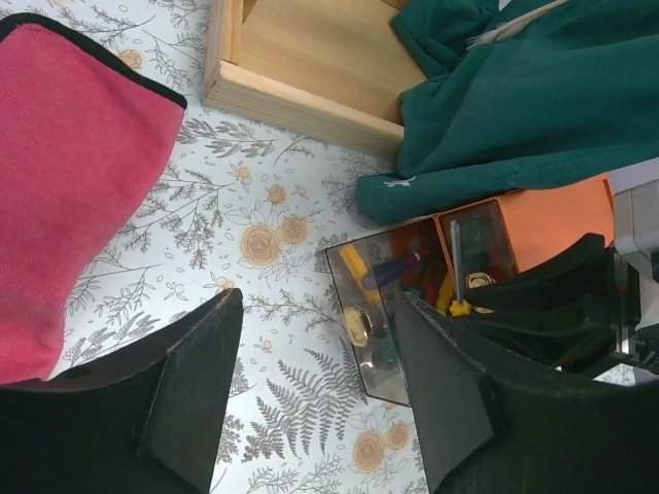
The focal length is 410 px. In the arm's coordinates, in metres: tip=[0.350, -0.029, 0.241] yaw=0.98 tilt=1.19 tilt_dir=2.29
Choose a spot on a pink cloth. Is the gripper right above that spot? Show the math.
Pink cloth: pixel (73, 186)
Where the gripper would land: (174, 325)
Gap right in the picture ≈ -0.084 m
Gap up in the picture ≈ 0.099 m
Picture right, in the arm's axes = (cos(yaw), sin(yaw)) = (cos(0.98), sin(0.98)) = (0.557, 0.830)
Picture up, in the arm's axes = (-sin(yaw), cos(yaw)) = (-0.830, 0.557)
Move = gap right · picture right + gap up · picture up = -0.084 · (0.557, 0.830) + 0.099 · (-0.830, 0.557) = (-0.129, -0.015) m
New position = tip + move = (0.350, -0.029) + (-0.129, -0.015) = (0.221, -0.044) m
Length of the move = √((-0.129)² + (-0.015)²) = 0.130 m
Lined up (within 0.02 m)? 0.130 ≥ 0.02, so no
